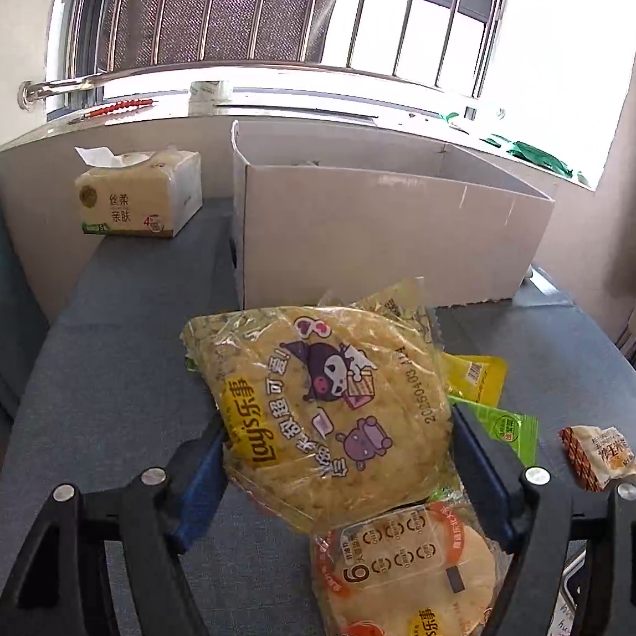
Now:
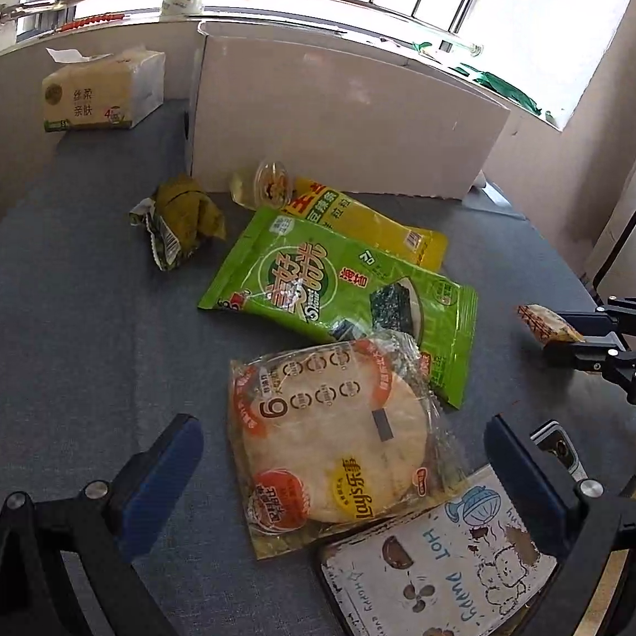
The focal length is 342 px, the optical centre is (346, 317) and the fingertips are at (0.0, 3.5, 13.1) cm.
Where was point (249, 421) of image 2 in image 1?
[333, 584]
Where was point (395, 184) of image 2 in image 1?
[448, 295]
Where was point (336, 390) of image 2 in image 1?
[413, 553]
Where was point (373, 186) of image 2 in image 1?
[427, 301]
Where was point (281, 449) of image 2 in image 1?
[364, 607]
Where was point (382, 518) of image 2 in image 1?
out of view
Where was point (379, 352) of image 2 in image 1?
[452, 513]
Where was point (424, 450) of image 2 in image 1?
[491, 594]
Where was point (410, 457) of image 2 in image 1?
[479, 601]
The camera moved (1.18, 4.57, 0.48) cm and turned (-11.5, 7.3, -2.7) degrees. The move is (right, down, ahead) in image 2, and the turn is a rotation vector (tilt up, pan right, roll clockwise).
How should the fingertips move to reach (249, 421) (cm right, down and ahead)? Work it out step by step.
Match in image 1: (333, 584)
Lens distortion: too large to triangulate
Estimated depth ≈ 12.1 cm
Right of the camera ≈ -3.7 cm
Down from the camera ≈ 3.9 cm
Offset = (right, down, depth) - fingertips = (-3.7, 3.9, 12.1) - (0.0, 3.5, 13.1) = (-3.7, 0.4, -1.0) cm
Between the fingers? maybe
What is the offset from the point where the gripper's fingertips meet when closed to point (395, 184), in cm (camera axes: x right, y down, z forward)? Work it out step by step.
Match in image 1: (448, 295)
Lens distortion: too large to triangulate
Estimated depth ≈ 29.5 cm
Right of the camera ≈ 4.5 cm
Down from the camera ≈ -12.3 cm
Offset = (right, down, depth) - fingertips = (4.5, -12.3, 29.5) - (0.0, 3.5, 13.1) = (4.5, -15.8, 16.4) cm
Between the fingers? no
